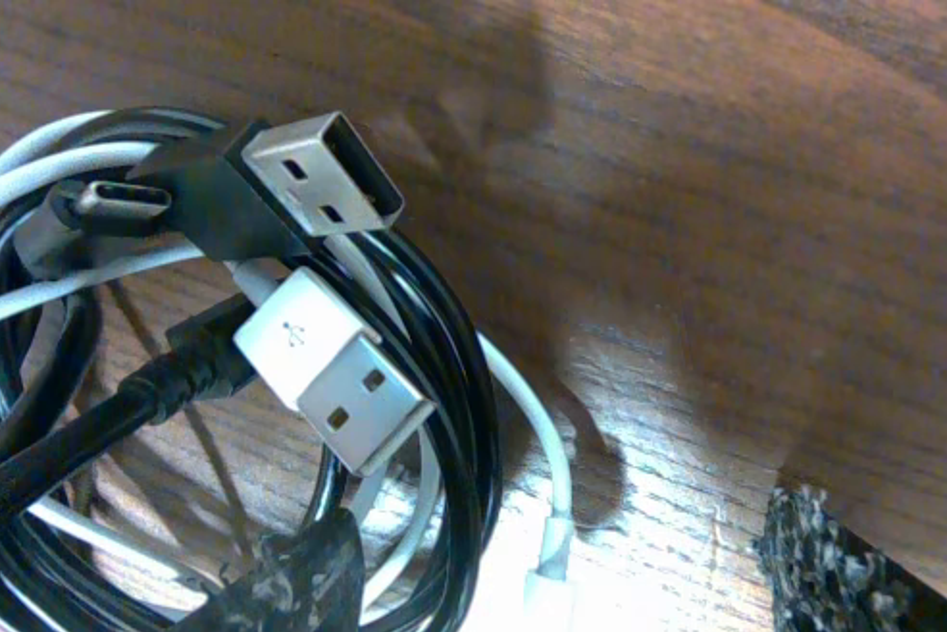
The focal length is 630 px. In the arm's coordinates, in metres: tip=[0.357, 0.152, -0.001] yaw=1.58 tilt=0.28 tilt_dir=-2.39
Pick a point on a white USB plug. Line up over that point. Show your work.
White USB plug: pixel (308, 343)
Spot straight below the gripper: (556, 548)
Offset right in the image ≈ -0.029 m
Offset up in the image ≈ 0.037 m
Image right, in the arm's axes = (cos(yaw), sin(yaw)) = (cos(1.58), sin(1.58)) = (-0.009, 1.000)
Image up, in the arm's axes = (-sin(yaw), cos(yaw)) = (-1.000, -0.009)
Move = offset right * image right + offset up * image up = -0.029 * (-0.009, 1.000) + 0.037 * (-1.000, -0.009) = (-0.037, -0.029) m
New position = tip + move = (0.357, 0.152) + (-0.037, -0.029) = (0.320, 0.123) m
Length of the move = sqrt((-0.037)^2 + (-0.029)^2) = 0.047 m
Lined up already (within 0.02 m)? 0.047 >= 0.02, so no
